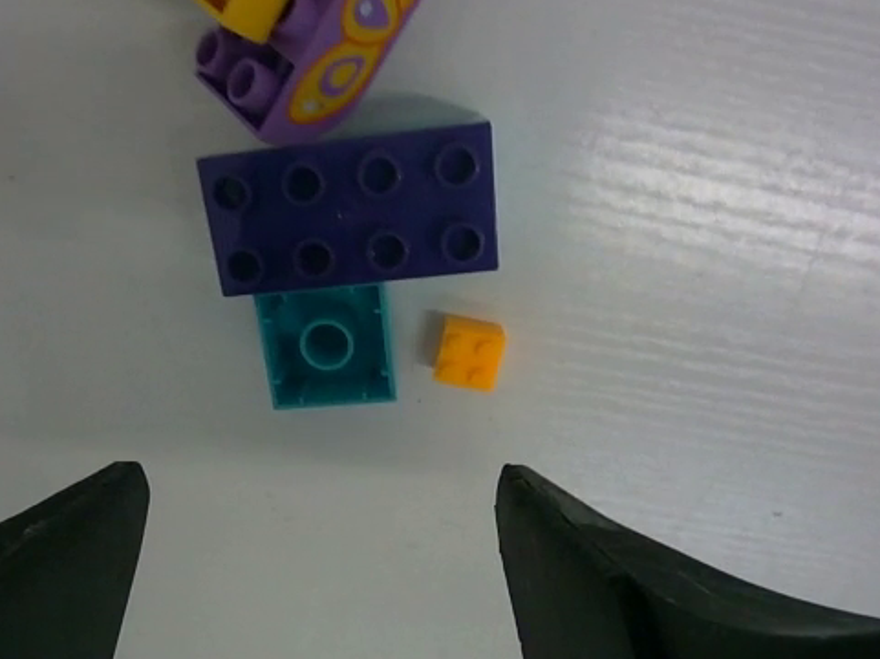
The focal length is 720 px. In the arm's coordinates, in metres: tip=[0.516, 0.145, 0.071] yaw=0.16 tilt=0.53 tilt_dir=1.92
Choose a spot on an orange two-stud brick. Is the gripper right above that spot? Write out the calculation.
Orange two-stud brick: pixel (472, 343)
Going straight down, the gripper lands at: (341, 403)
Offset right in the image ≈ 0.034 m
Offset up in the image ≈ 0.015 m
Image right, in the arm's axes = (cos(yaw), sin(yaw)) = (cos(0.16), sin(0.16)) = (0.987, 0.159)
Image up, in the arm's axes = (-sin(yaw), cos(yaw)) = (-0.159, 0.987)
Move = offset right · image right + offset up · image up = 0.034 · (0.987, 0.159) + 0.015 · (-0.159, 0.987) = (0.031, 0.020) m
New position = tip + move = (0.516, 0.145) + (0.031, 0.020) = (0.547, 0.165) m
Length of the move = √(0.031² + 0.020²) = 0.037 m
Lined up (within 0.02 m)? 0.037 ≥ 0.02, so no
